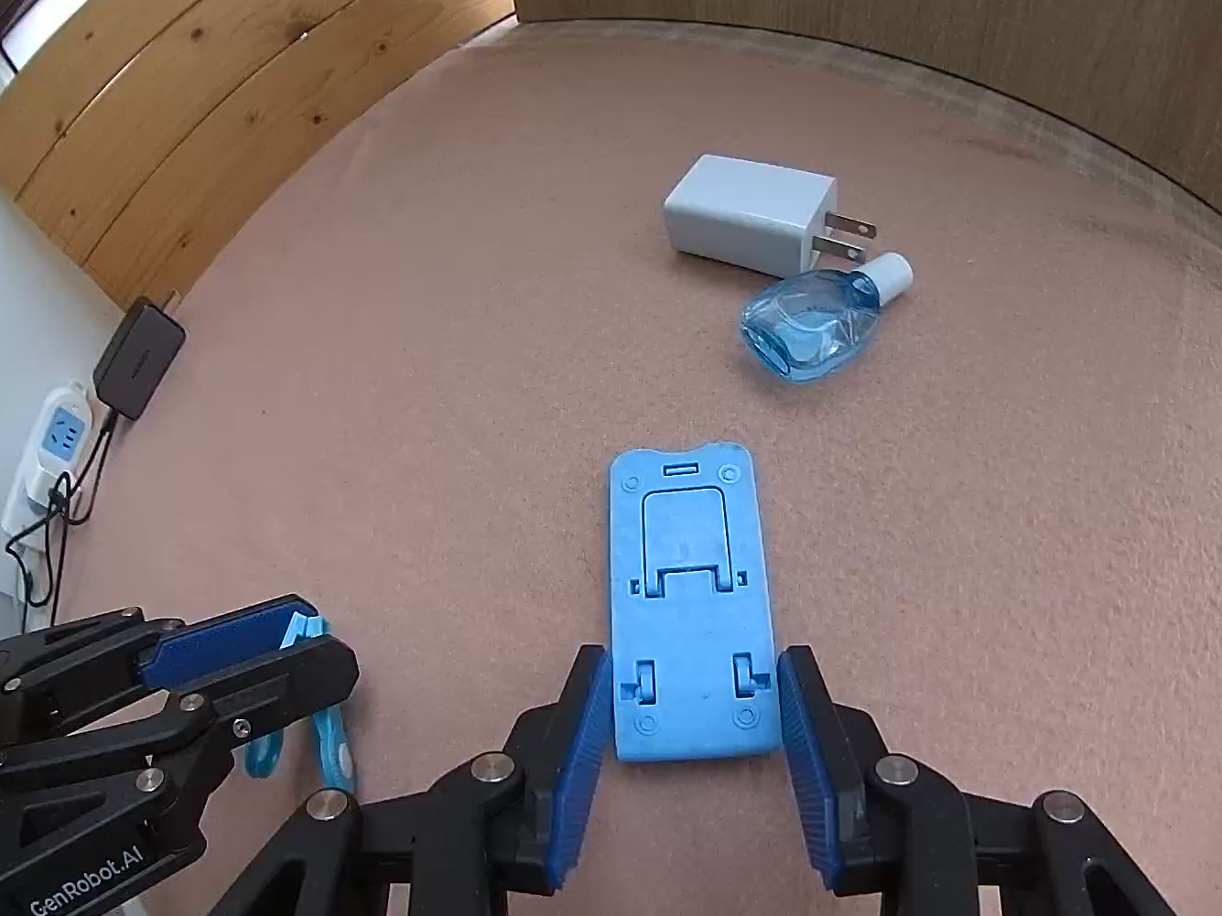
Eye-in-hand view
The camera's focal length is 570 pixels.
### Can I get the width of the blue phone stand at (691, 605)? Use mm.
37 mm

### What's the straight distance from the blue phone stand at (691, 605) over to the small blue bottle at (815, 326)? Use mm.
82 mm

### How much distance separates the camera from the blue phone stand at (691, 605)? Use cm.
12.8 cm

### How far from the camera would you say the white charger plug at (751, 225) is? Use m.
0.150 m

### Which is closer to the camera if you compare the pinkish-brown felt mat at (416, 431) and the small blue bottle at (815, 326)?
The small blue bottle

